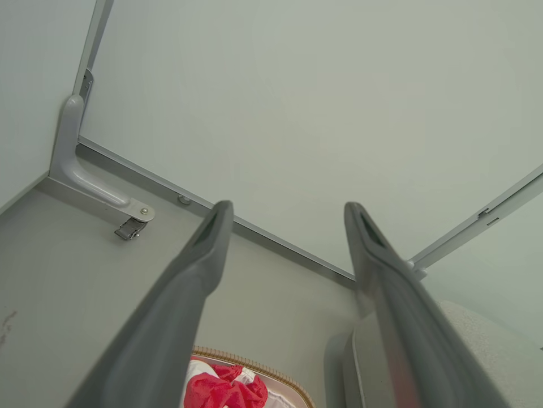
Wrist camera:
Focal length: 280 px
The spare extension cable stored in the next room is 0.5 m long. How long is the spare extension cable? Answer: The spare extension cable is 0.5 m long.
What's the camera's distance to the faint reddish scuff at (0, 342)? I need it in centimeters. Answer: 39.1 centimeters
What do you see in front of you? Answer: I see my two grey gripper fingers in front of pale, flat panels with grey metal edges, a rounded grey bracket on the left, and some red and white material in a rimmed container at the bottom.
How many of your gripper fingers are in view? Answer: Two of my gripper fingers are in view.
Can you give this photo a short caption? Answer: A gripper hovers over pale panels with grey metal edging, near a bundle of red and white fabric.
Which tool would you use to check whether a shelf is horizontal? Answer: A spirit level
